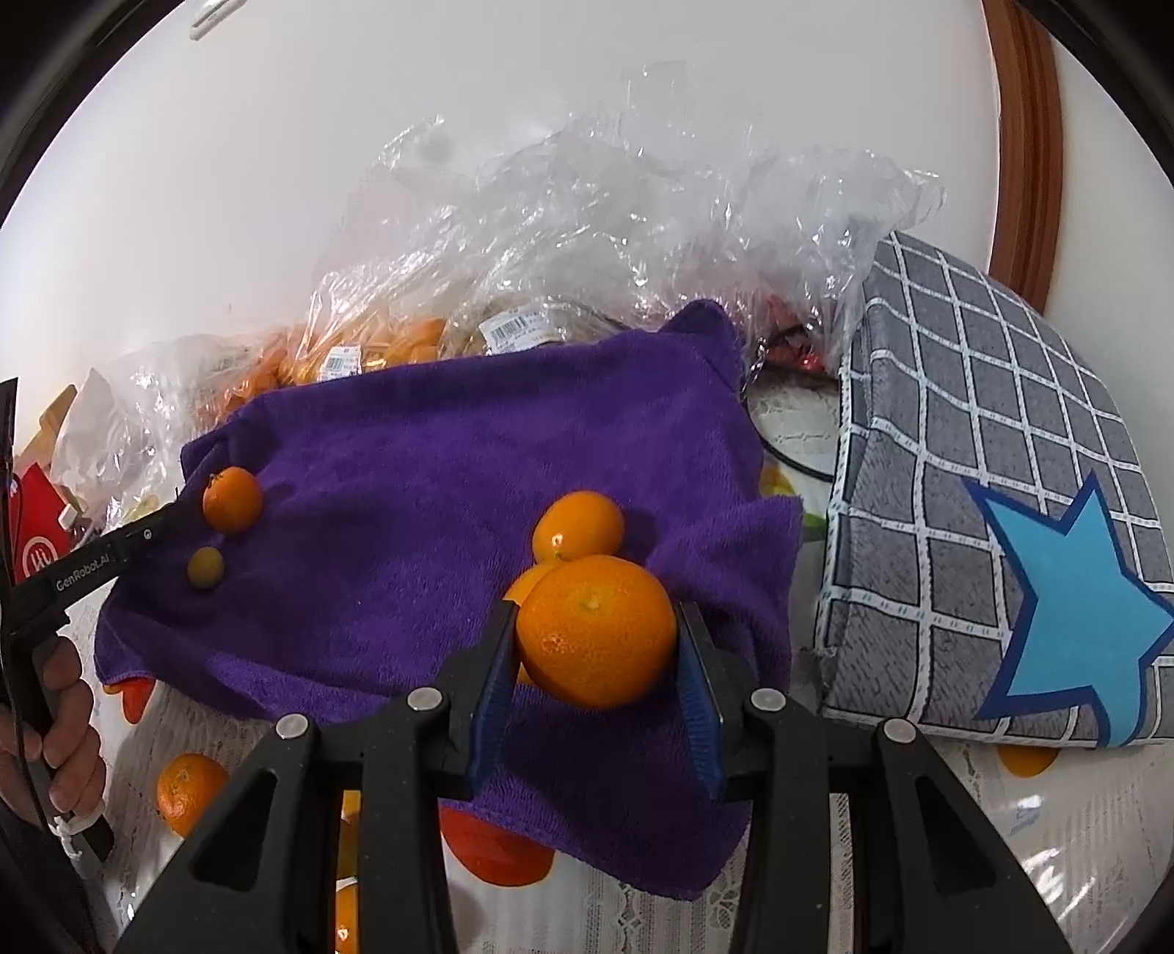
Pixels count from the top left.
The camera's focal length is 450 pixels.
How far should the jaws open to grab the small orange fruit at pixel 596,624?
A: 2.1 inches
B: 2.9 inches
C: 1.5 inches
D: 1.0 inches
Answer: C
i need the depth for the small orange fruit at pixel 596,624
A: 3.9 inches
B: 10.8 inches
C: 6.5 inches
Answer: A
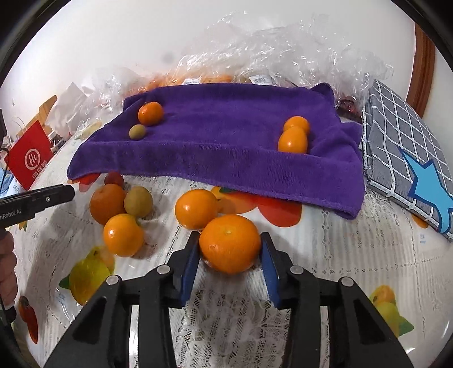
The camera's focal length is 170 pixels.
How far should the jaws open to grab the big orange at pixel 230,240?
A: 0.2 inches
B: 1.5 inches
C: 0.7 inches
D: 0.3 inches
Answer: B
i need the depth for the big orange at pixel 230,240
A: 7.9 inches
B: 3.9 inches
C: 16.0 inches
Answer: B
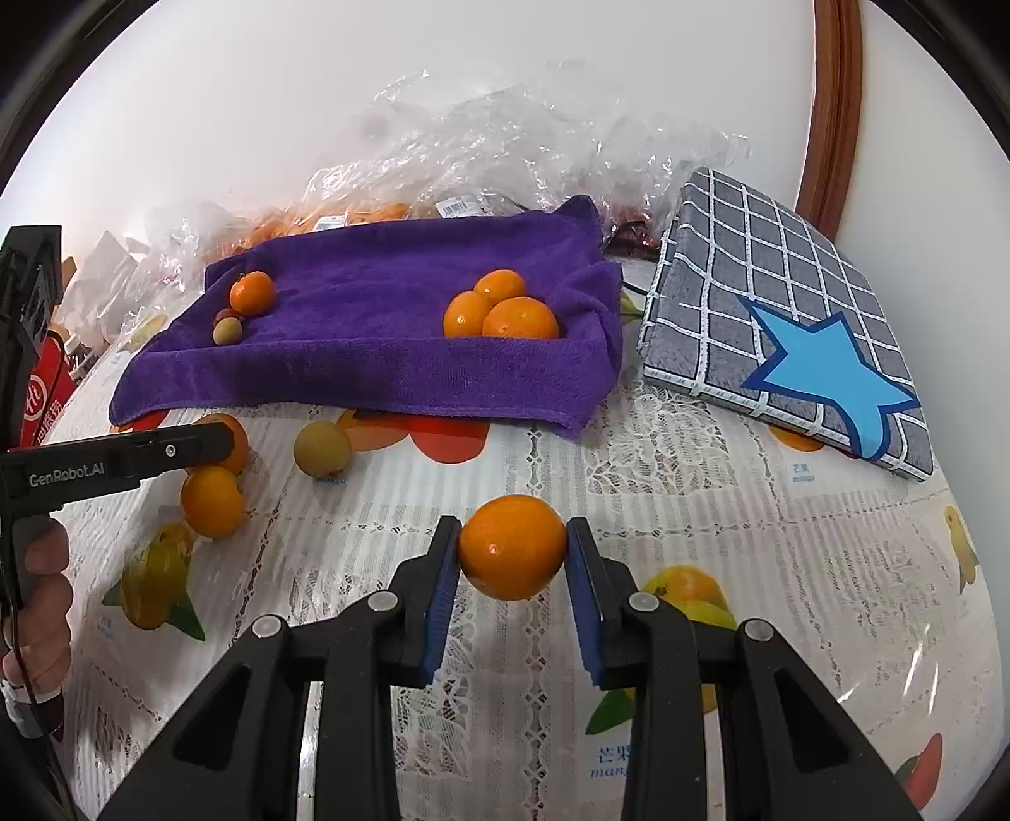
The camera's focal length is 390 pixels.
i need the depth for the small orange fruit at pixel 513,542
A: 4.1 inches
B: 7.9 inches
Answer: A
